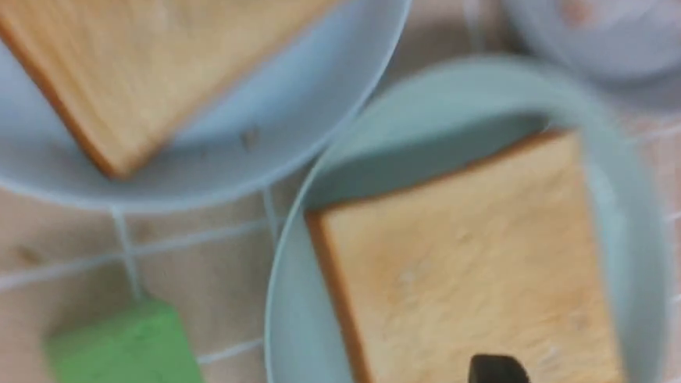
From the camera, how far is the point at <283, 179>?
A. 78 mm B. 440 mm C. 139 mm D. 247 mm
D
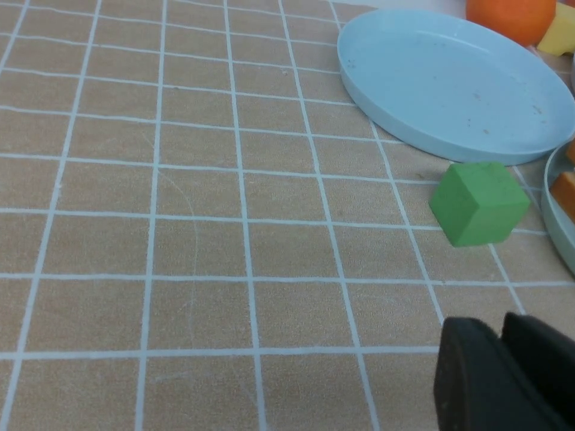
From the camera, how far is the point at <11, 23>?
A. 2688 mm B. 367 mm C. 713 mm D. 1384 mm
B
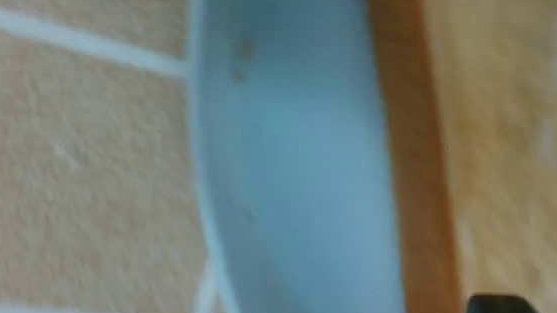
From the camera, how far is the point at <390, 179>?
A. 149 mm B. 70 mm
A
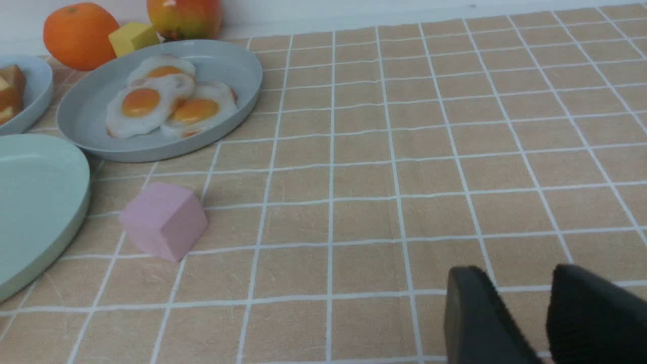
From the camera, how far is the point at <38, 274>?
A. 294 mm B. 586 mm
A
